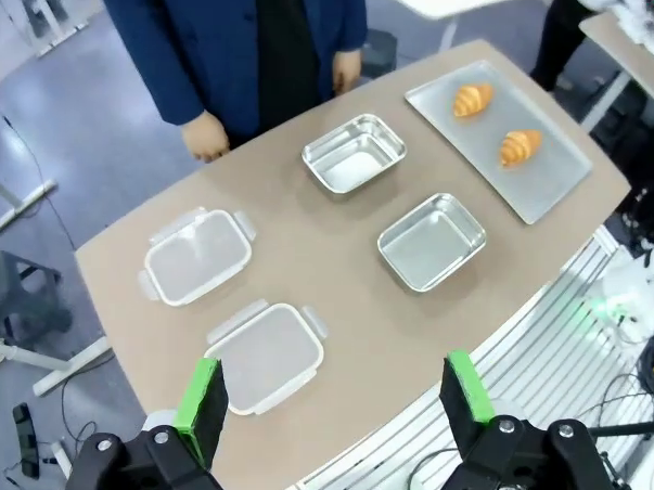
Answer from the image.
Who's closer to the camera, the spot at (409, 84) or the spot at (53, 153)? Reply in plain English. I'd say the spot at (409, 84).
Who's closer to the camera, the spot at (567, 164) or the spot at (61, 368)? Reply in plain English. I'd say the spot at (567, 164).
Who's closer to the camera, the spot at (571, 126) or the spot at (92, 349)? Reply in plain English. I'd say the spot at (571, 126).
what depth is the spot at (385, 130) at
Measure in meters. Reply in plain English. 0.764 metres from the camera.
Taking depth into account, what's the distance between the spot at (92, 349) and the spot at (571, 126), in meters? Reply in plain English. About 1.906 metres.
What is the distance between the spot at (385, 130) and the spot at (61, 368), measured point to point, in meters? Reply in plain English. The distance is about 1.547 metres.
